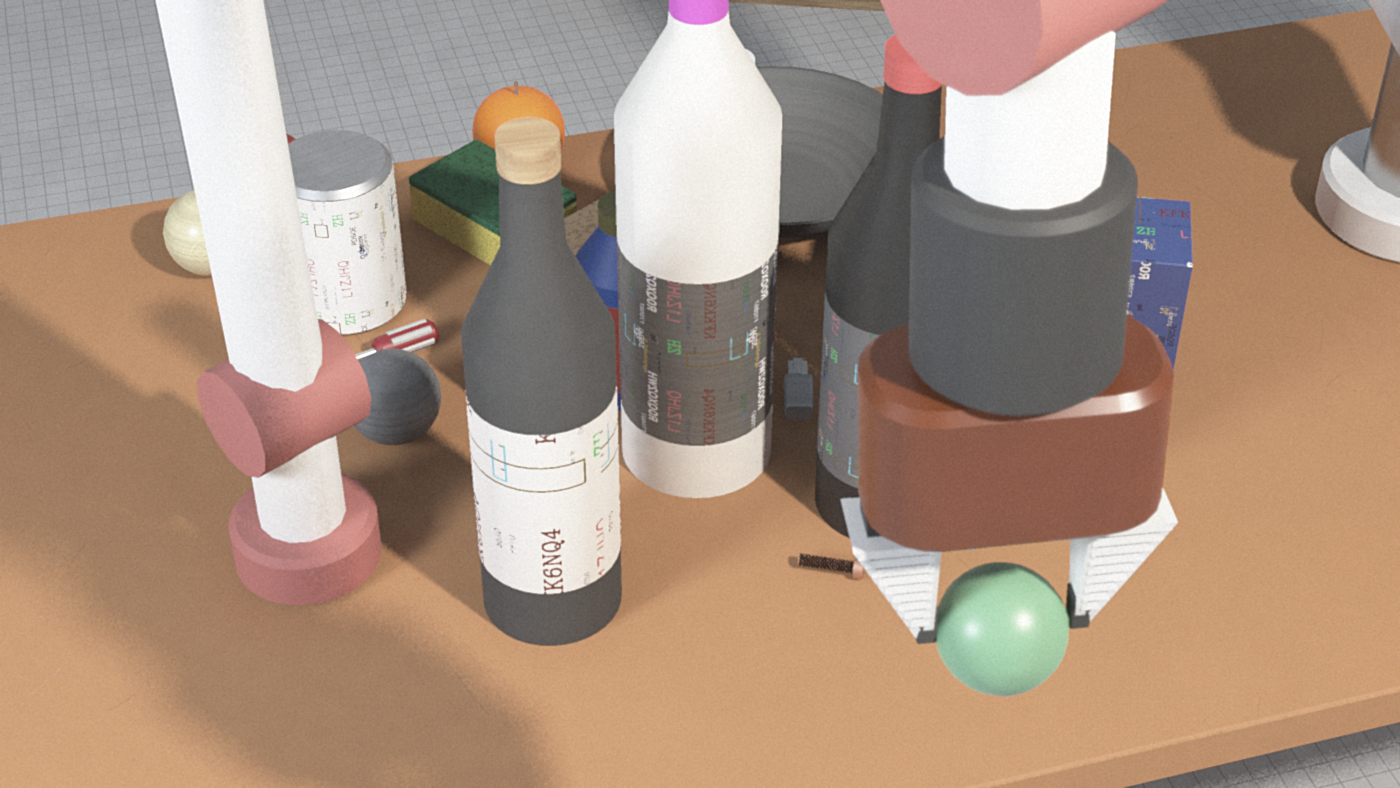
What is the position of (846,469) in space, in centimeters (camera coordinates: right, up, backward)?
(8.1, -4.2, -121.6)

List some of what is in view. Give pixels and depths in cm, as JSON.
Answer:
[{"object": "can", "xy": [350, 228], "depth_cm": 132.8}]

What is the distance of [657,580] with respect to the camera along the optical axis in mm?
1220

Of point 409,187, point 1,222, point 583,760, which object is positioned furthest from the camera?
point 1,222

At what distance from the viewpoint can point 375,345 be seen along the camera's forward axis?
1354 mm

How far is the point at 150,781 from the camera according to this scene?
1.110m

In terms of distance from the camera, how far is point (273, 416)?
3.672 feet

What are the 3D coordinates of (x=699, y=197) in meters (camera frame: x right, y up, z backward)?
(0.000, 0.101, -1.135)

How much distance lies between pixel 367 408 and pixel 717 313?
0.193 m

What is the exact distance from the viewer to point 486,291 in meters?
1.064

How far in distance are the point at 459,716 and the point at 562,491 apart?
13.4 centimetres

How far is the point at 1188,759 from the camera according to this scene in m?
1.146

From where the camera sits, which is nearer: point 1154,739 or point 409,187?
point 1154,739

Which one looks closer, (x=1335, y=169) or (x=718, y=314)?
(x=718, y=314)

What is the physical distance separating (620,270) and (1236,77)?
625mm

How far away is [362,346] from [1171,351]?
0.496m

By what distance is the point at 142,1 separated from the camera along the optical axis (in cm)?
288.3

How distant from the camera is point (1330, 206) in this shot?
146.3 cm
